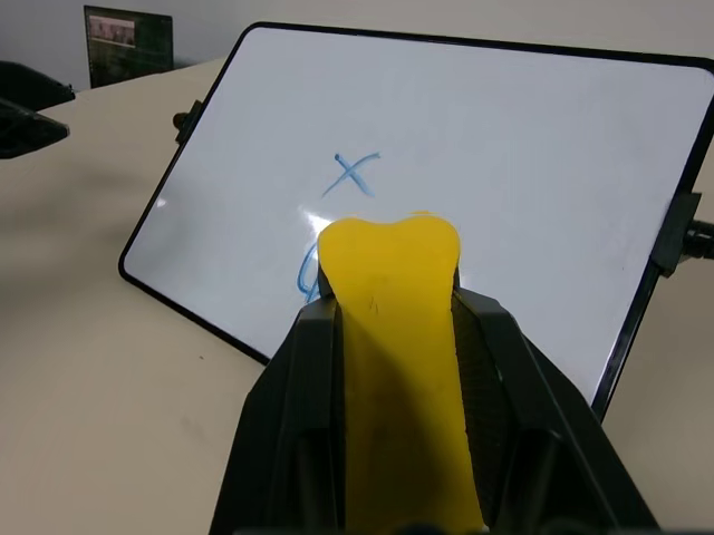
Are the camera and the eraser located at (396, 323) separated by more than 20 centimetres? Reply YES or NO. NO
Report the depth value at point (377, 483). 8 centimetres
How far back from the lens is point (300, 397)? 7 centimetres
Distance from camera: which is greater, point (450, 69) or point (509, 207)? point (450, 69)
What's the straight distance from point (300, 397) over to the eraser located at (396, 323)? 3 centimetres
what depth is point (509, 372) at 7 centimetres
